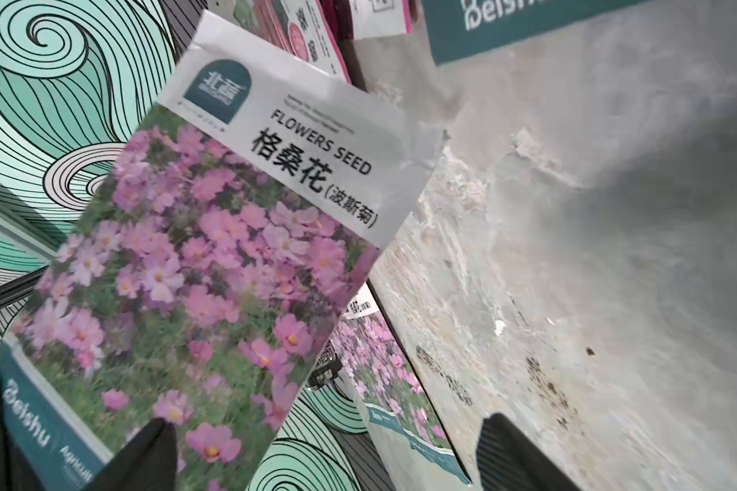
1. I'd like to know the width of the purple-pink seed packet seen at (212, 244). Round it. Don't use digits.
Eleven centimetres
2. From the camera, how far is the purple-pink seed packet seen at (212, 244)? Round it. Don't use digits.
Fourteen centimetres
